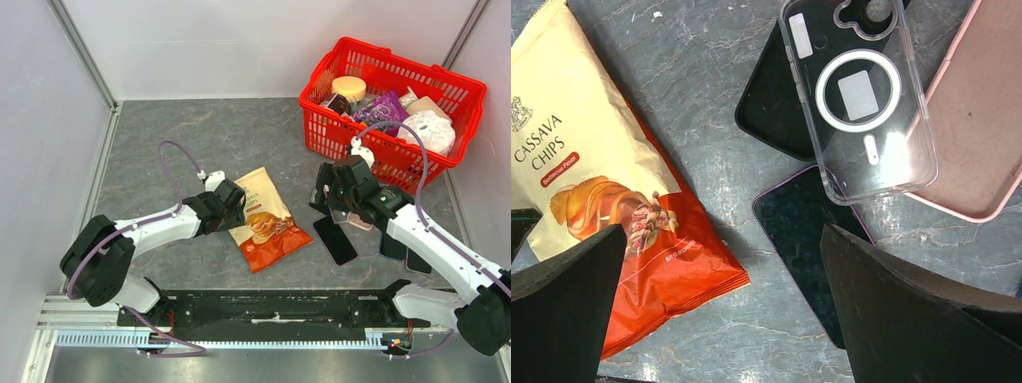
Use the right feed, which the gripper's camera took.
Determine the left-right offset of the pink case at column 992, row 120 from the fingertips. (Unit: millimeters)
Best guess: 180mm right.
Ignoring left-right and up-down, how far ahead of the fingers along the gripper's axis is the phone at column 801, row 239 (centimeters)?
About 6.4cm, forward only.
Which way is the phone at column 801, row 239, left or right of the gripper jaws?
Right, as far as I can tell.
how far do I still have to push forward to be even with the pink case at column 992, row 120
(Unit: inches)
Around 3.9in forward.
